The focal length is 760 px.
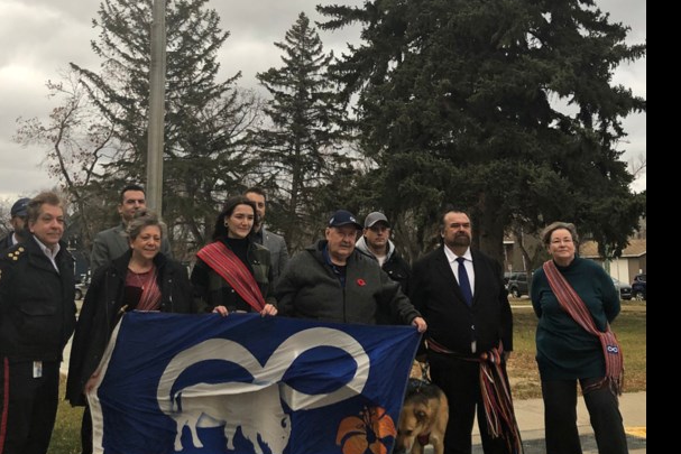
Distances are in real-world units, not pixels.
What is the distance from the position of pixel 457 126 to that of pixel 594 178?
4528 mm

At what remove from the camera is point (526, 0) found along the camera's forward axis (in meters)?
23.9

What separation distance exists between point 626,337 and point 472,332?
54.5 feet

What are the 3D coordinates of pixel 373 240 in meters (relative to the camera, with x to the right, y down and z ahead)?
(0.26, 0.11, 6.22)

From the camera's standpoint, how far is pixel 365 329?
5303mm

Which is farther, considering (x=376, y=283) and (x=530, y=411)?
(x=530, y=411)

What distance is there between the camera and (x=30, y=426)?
4434 millimetres

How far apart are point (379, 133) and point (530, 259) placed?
108ft

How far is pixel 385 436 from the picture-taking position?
5269 mm

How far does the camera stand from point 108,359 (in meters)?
4.76

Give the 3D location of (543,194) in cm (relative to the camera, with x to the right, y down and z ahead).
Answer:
(599, -97, 2281)

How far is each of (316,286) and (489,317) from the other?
4.61 ft

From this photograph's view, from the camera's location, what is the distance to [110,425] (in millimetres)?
4788

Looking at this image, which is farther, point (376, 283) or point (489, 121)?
point (489, 121)

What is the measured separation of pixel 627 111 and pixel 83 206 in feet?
77.7

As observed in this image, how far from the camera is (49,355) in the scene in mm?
4394

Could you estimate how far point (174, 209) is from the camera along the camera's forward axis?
118 ft

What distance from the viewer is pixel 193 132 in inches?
1486

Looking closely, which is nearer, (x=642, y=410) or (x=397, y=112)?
(x=642, y=410)

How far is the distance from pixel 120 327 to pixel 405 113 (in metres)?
20.3

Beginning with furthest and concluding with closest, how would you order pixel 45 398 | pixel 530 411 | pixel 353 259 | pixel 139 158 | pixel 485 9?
pixel 139 158
pixel 485 9
pixel 530 411
pixel 353 259
pixel 45 398

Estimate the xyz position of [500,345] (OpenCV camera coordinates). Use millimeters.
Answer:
(1239, 921, 5973)

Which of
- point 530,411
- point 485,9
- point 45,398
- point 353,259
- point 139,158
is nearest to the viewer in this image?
point 45,398
